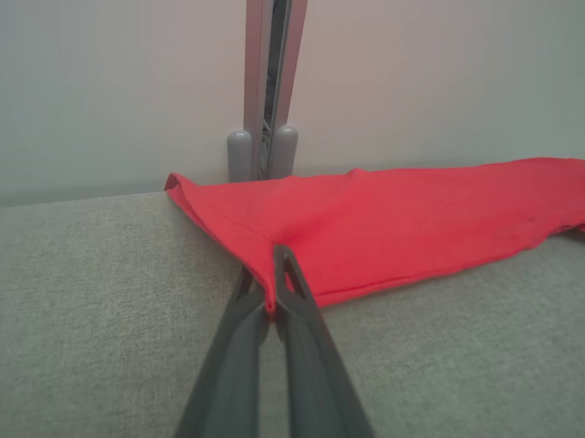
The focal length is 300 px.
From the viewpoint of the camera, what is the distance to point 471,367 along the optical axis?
5.66 inches

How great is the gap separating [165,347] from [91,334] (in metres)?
0.033

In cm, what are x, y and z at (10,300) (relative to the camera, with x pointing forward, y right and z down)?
(12.7, -13.2, 3.8)

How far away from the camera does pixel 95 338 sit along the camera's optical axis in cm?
12.3

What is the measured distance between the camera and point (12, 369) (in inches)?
4.29

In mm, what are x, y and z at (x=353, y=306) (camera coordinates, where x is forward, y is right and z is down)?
(157, 32, 46)

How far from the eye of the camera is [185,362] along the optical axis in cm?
12.3

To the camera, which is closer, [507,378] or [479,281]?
[507,378]

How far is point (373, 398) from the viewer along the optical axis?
126mm

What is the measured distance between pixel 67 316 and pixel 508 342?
21.9 centimetres

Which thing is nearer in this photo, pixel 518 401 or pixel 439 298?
pixel 518 401

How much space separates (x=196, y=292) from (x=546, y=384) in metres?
0.179

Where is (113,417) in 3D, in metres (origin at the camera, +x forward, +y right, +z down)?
(0.105, -0.068, 0.075)

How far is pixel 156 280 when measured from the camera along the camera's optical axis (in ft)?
0.484

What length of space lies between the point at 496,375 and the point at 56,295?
0.705 feet

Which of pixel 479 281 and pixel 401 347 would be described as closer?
pixel 401 347

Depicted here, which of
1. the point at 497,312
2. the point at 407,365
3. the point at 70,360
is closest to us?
the point at 70,360

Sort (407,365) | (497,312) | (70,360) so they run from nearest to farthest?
(70,360) < (407,365) < (497,312)

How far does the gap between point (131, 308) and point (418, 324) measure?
14.2 centimetres

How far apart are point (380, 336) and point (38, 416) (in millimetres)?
148

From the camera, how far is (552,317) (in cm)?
17.3

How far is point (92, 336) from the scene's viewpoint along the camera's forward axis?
0.123 m

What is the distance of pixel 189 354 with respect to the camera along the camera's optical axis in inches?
4.92
